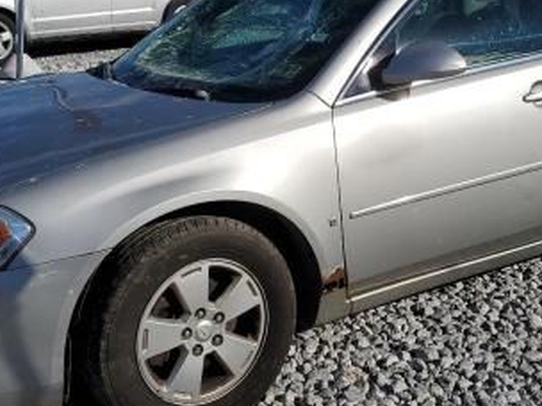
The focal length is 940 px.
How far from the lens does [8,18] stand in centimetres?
1228

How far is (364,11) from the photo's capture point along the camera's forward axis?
11.6 feet

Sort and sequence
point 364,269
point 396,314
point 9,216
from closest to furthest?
point 9,216 → point 364,269 → point 396,314

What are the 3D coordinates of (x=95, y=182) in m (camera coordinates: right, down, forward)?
(-0.54, -0.06, 2.93)

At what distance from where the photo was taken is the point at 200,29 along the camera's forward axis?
13.9 ft

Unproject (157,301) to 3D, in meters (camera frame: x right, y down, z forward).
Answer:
(-0.36, 0.31, 3.01)

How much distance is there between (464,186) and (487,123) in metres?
0.26

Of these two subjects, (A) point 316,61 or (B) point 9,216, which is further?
(A) point 316,61

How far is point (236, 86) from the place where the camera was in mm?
3526

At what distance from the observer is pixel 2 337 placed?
2853 mm

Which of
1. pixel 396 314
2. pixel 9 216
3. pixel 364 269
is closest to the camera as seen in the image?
pixel 9 216

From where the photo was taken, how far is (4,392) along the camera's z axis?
2913 millimetres

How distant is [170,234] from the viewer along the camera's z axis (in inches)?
117

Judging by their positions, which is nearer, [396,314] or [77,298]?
[77,298]

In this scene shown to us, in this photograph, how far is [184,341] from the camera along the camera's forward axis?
3.06 meters

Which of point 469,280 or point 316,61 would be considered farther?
point 469,280

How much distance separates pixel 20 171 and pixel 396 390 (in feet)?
5.04

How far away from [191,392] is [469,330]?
1.33 meters

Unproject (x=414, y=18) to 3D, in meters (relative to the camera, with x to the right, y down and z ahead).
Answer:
(0.54, -0.70, 3.54)

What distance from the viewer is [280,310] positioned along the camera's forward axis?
320 cm

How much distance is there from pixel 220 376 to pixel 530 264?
6.48 feet

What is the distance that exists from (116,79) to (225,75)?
629 millimetres

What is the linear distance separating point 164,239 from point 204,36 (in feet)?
4.78
